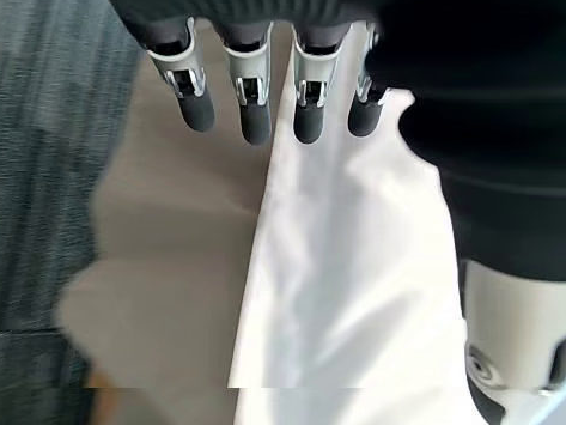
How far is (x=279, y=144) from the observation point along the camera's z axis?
271 millimetres

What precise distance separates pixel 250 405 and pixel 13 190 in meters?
0.545

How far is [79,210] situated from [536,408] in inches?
27.44

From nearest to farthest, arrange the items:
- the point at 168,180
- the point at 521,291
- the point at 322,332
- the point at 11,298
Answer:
the point at 521,291, the point at 322,332, the point at 168,180, the point at 11,298

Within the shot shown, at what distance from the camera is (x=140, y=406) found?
281 mm

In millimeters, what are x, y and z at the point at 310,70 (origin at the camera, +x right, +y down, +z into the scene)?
(10, -53, 139)

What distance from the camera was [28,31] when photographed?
2.079 ft

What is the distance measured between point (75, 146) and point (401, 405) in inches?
25.83

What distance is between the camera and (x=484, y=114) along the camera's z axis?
0.053 m

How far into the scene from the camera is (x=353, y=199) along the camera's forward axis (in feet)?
0.791

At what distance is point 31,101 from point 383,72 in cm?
71.3

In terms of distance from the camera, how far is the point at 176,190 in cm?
34.6

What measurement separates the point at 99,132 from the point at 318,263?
595 mm

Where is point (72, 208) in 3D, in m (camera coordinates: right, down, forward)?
(-0.345, -0.006, 0.643)

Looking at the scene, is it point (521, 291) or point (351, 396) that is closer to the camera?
point (521, 291)

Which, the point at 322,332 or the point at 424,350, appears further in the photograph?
the point at 322,332

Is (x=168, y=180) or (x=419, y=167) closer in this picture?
(x=419, y=167)

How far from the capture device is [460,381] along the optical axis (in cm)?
19.4

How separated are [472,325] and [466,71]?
0.051m

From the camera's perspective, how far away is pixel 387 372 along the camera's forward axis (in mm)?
203

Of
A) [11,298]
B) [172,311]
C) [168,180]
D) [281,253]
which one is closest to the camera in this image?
[281,253]

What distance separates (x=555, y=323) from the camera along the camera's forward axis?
0.061 metres

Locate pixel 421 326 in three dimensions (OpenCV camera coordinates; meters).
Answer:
(0.079, 0.065, 0.209)
